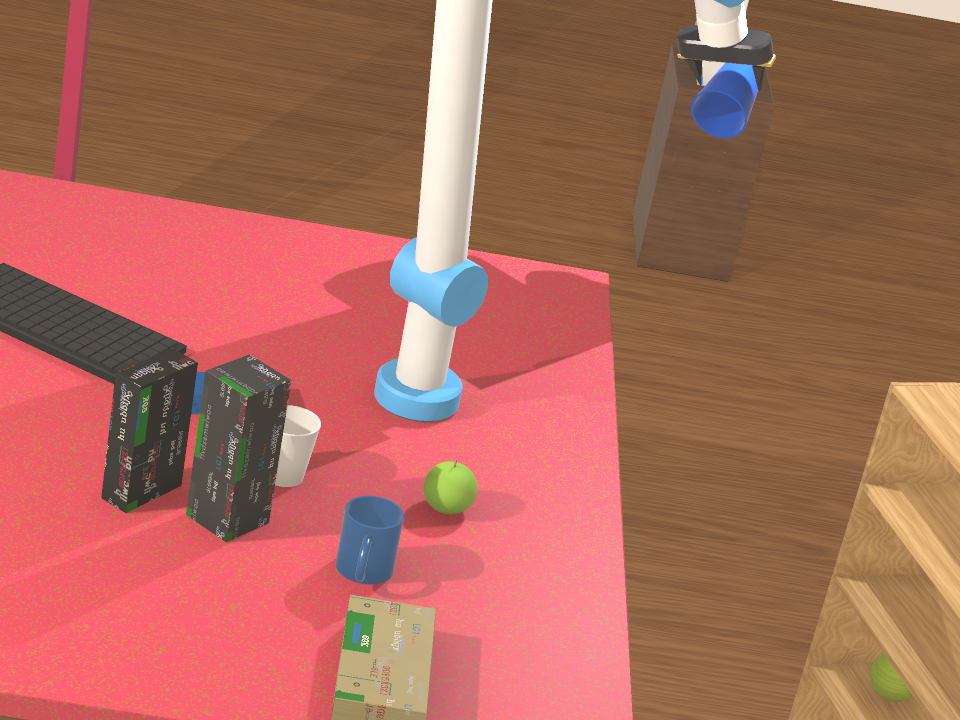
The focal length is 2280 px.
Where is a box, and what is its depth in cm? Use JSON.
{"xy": [237, 447], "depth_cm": 252.8}
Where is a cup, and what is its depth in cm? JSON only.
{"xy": [726, 101], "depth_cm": 318.3}
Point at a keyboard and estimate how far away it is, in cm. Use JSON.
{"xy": [74, 326], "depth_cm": 291.8}
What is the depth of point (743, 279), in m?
5.171
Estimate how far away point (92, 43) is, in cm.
569.6
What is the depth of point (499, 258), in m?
3.346
